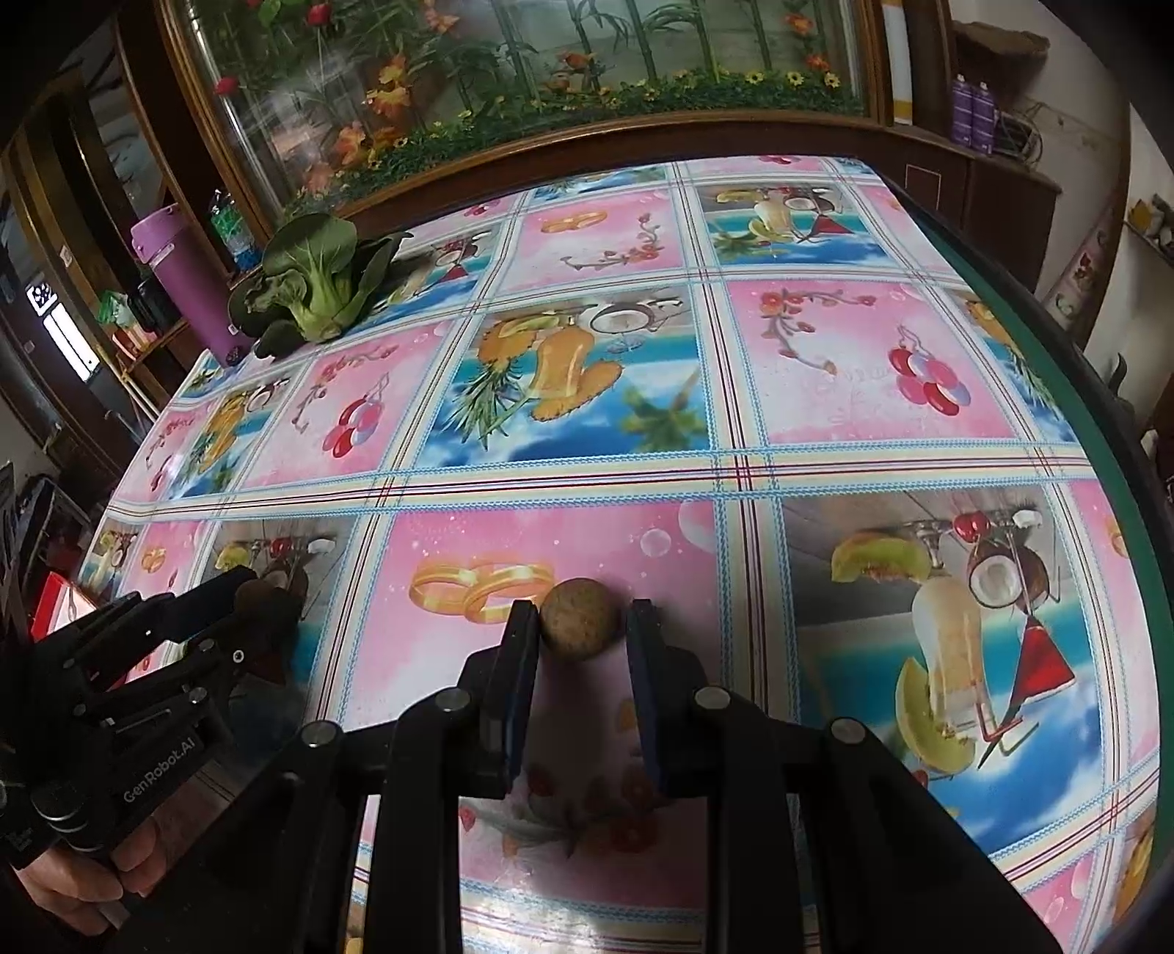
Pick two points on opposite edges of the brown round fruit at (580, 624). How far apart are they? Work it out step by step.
True span ≈ 2.3 cm
Opposite edges: (580, 578), (580, 660)
Span in the image = 660 − 578 = 82 px
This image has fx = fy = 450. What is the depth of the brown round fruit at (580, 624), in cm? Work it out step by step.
Depth = focal length × true span / span in the image = 450 × 2.3 / 82 = 12.6 cm
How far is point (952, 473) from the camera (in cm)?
12.2
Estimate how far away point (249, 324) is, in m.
0.267
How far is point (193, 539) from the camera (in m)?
0.204
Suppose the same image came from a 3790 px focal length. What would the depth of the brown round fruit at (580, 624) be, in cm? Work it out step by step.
Depth = focal length × true span / span in the image = 3790 × 2.3 / 82 = 106.3 cm
